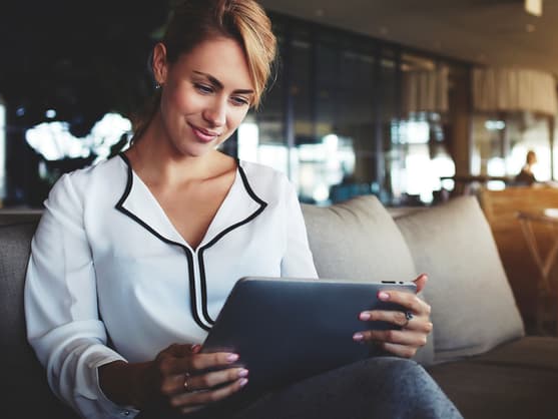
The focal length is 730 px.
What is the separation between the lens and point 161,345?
1.17 metres

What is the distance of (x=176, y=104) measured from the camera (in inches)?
49.4

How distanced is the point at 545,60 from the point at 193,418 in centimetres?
1142

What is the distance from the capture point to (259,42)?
1288mm

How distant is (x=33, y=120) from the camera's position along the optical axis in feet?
12.1

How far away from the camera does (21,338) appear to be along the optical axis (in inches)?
47.9

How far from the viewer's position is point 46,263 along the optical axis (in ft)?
3.91

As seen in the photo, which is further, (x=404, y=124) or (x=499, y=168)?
(x=499, y=168)

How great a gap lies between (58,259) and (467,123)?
1155 cm

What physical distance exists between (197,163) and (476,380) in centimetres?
88

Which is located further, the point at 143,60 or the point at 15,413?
the point at 143,60

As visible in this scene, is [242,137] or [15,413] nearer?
[15,413]

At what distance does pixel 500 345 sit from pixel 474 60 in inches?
402

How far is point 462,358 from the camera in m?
2.04

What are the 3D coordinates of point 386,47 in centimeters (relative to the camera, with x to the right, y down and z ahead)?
(156, -235, 1053)

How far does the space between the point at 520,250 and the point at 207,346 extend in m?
3.55

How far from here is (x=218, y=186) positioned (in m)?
1.35

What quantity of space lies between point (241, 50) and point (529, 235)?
9.36ft

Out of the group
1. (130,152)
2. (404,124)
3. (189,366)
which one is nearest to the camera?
(189,366)

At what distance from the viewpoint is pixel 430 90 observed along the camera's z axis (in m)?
8.66

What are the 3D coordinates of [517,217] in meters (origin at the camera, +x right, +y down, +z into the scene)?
(1.22, 0.04, 3.68)

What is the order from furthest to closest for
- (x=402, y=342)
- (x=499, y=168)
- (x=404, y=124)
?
(x=499, y=168) → (x=404, y=124) → (x=402, y=342)

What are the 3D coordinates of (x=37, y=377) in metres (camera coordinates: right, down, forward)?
(-0.41, 0.28, 1.23)
